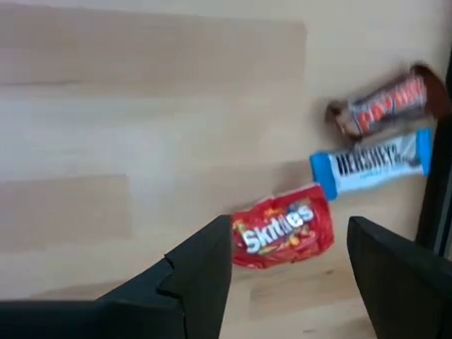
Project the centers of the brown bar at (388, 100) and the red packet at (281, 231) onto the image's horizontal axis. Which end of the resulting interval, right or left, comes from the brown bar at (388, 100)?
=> Right
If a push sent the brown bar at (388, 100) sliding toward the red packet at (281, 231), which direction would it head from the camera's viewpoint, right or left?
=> Left
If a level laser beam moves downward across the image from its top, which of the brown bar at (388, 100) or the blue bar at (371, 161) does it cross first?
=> The brown bar
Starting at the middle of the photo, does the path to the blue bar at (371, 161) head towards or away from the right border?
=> Towards
